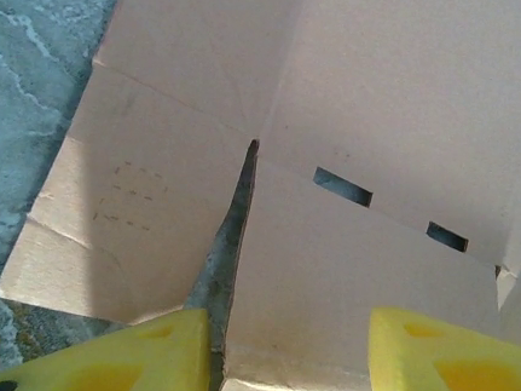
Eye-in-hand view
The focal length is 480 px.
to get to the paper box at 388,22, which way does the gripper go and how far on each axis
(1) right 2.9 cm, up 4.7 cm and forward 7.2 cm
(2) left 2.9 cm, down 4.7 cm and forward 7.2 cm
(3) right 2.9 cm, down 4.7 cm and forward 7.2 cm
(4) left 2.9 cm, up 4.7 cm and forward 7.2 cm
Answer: (1)
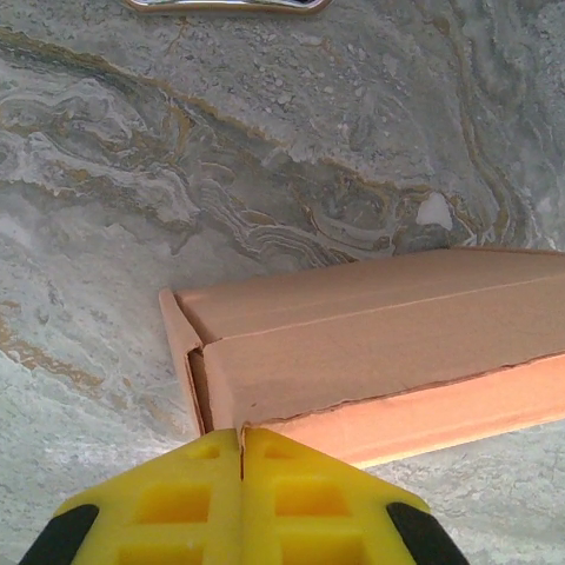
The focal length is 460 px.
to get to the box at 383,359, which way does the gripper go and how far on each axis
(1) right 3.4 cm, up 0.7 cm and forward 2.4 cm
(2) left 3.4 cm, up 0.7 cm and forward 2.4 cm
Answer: (1)
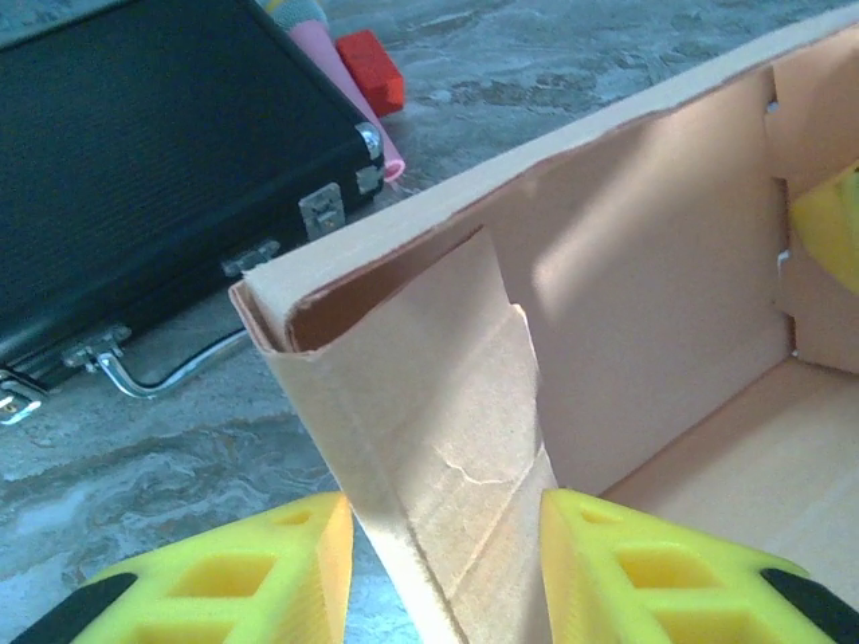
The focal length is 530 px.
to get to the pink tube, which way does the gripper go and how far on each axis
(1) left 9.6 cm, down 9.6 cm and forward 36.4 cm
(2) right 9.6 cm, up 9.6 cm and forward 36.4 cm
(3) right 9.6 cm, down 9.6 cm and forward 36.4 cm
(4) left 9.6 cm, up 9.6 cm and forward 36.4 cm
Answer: (4)
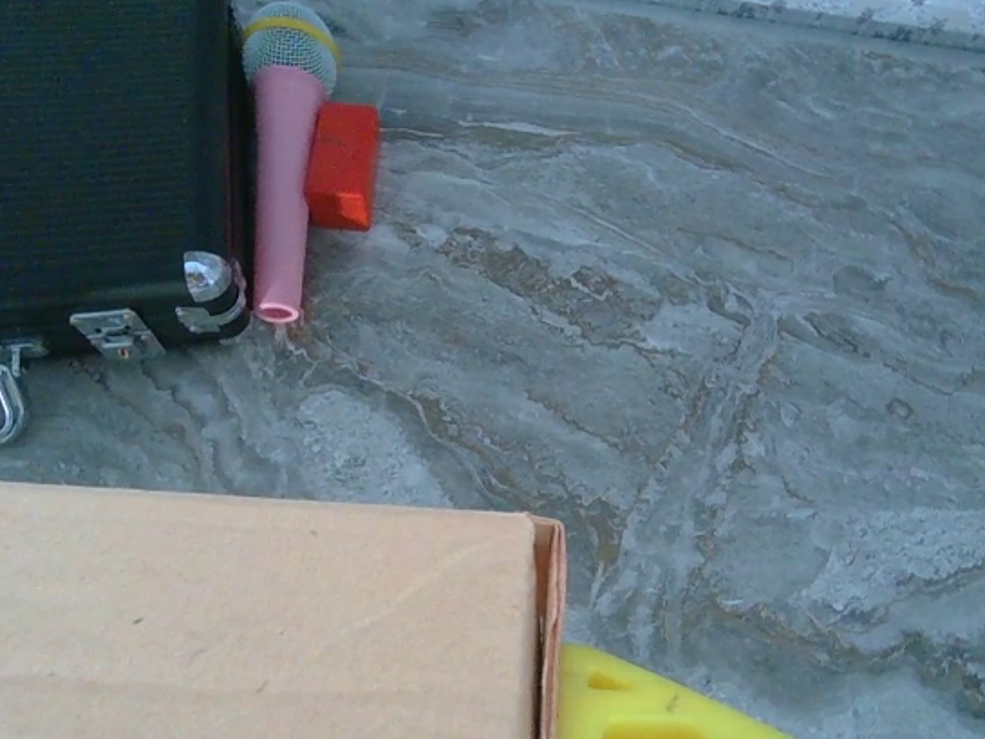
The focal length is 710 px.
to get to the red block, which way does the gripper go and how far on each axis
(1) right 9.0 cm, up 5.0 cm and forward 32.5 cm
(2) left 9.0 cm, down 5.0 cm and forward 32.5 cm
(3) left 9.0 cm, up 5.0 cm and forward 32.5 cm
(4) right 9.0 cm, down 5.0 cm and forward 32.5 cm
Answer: (3)
